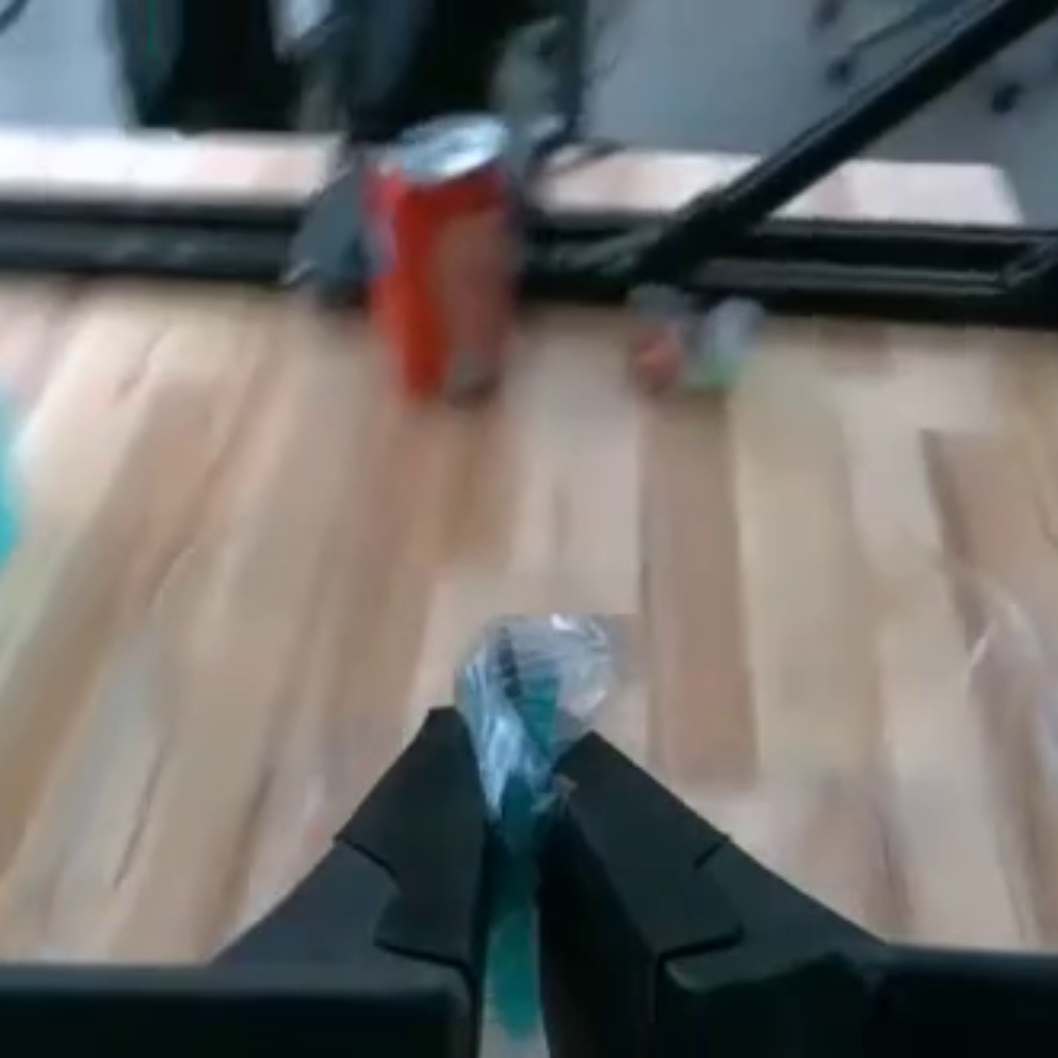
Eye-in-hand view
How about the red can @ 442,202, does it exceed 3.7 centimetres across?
yes
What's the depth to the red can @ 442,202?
0.453 metres
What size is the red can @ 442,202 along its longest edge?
0.129 metres
